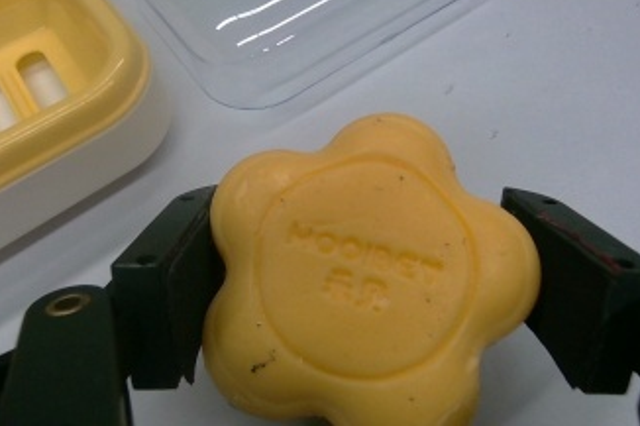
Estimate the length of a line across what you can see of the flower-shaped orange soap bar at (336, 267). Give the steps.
Physical size ≈ 5.3 cm
Edge pixels: (227, 261), (538, 279)
Size in the image = √((538 − 227)² + (279 − 261)²) = 312 px
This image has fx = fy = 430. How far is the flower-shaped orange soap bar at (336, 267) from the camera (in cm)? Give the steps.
Depth = focal length × physical size ÷ size in the image = 430 × 5.3 ÷ 312 = 7.3 cm
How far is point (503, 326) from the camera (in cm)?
6.9
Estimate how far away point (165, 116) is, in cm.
12.7
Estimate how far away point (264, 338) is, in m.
0.068
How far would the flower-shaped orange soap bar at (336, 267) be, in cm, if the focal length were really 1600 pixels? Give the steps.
Depth = focal length × physical size ÷ size in the image = 1600 × 5.3 ÷ 312 = 27.2 cm
